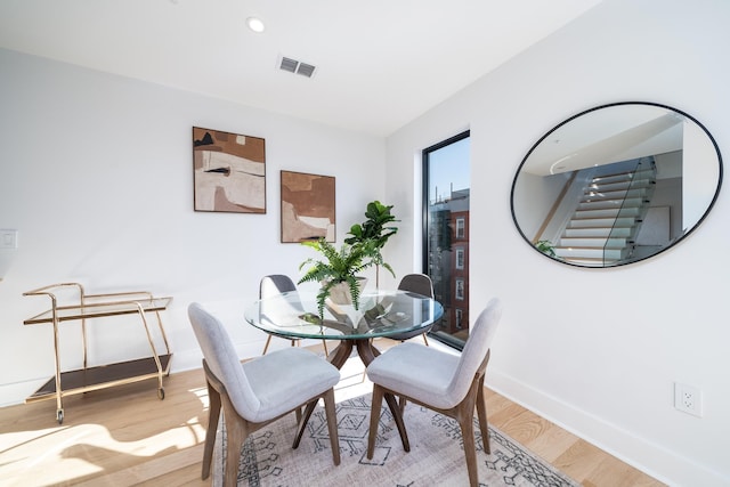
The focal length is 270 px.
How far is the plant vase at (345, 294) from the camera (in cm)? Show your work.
Edge pixels: (328, 289), (363, 289)
Actual span ≈ 23.2 cm
Apparent span = 363 − 328 = 35 px
Depth = focal length × actual span / apparent span = 270 × 23.2 / 35 = 179.0 cm
